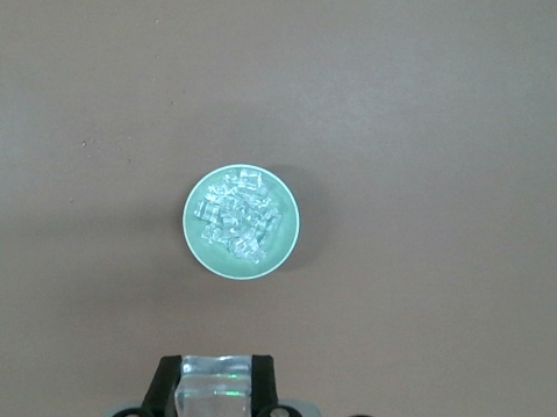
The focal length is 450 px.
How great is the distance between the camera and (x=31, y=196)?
0.565 m

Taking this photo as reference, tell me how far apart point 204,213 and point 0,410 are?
0.424m

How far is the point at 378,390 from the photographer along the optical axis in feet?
1.973

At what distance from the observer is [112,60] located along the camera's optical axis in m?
0.544

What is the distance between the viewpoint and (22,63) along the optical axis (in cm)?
54.3

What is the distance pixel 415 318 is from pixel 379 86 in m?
0.296

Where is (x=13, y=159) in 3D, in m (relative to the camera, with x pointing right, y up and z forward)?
(-0.344, 0.064, 0.559)

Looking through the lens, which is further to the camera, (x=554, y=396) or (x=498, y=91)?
(x=554, y=396)

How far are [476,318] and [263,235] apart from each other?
0.294 m

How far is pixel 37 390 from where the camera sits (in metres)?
0.601

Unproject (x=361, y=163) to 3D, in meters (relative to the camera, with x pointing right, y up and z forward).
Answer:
(0.100, 0.055, 0.561)

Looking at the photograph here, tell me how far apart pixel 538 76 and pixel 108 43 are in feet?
1.689

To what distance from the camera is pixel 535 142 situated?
55.9 centimetres

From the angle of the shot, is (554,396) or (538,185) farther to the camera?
(554,396)

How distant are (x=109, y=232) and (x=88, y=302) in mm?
102

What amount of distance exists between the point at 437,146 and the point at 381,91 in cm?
9.6

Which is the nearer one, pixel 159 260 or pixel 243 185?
pixel 243 185

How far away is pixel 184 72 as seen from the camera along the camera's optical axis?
1.791 ft

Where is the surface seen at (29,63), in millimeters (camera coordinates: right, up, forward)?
(-312, 183, 543)

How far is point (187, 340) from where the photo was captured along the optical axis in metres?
0.591

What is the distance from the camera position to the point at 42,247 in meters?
0.574
